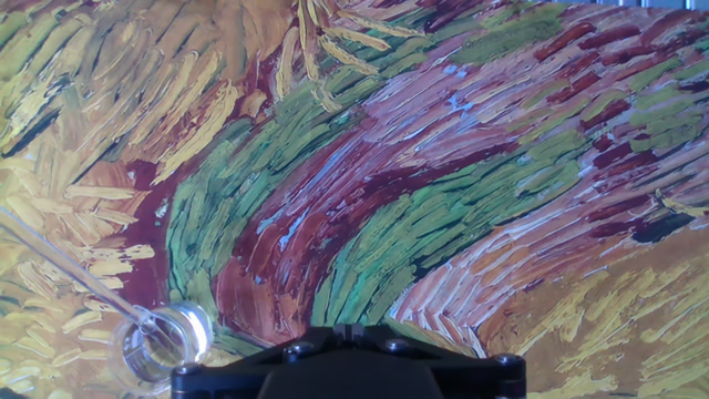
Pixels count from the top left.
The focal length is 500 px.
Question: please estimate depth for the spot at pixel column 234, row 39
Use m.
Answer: ~0.428 m

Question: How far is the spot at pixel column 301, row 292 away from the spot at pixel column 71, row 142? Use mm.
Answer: ~232 mm

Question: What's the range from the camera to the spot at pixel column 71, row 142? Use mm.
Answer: ~426 mm

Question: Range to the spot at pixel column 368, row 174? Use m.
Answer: ~0.425 m

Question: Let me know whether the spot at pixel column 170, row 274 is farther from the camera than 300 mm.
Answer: yes

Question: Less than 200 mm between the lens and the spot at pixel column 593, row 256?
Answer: no

